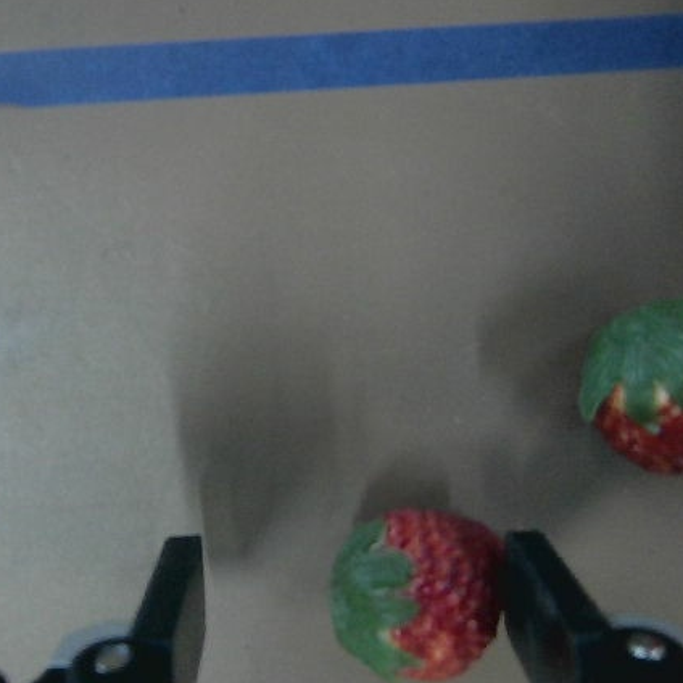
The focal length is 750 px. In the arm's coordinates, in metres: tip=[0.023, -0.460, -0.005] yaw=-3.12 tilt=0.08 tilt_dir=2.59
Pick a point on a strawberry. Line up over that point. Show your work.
Strawberry: at (414, 582)
Spot straight below the gripper: (350, 571)
Gap right in the image ≈ 0.007 m
Gap up in the image ≈ 0.013 m
Image right, in the arm's axes = (cos(yaw), sin(yaw)) = (cos(-3.12), sin(-3.12)) = (-1.000, -0.022)
Image up, in the arm's axes = (-sin(yaw), cos(yaw)) = (0.022, -1.000)
Move = gap right · image right + gap up · image up = 0.007 · (-1.000, -0.022) + 0.013 · (0.022, -1.000) = (-0.007, -0.013) m
Goal = tip + move = (0.023, -0.460) + (-0.007, -0.013) = (0.016, -0.473) m
Length of the move = √((-0.007)² + (-0.013)²) = 0.015 m
Lined up before moving (within 0.02 m)? 0.015 < 0.02, so yes
